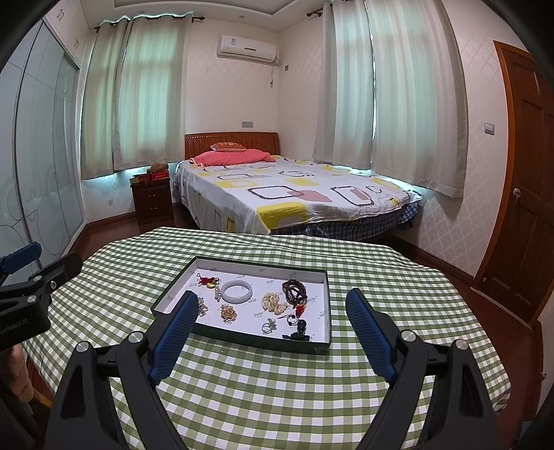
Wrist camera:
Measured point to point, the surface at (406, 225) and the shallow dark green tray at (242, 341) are 5.5 feet apart.
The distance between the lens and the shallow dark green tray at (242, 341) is 1.1 feet.
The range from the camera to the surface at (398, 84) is 3.8 feet.
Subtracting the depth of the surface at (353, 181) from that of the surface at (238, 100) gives 3.3 feet.
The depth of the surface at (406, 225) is 4.9 feet.
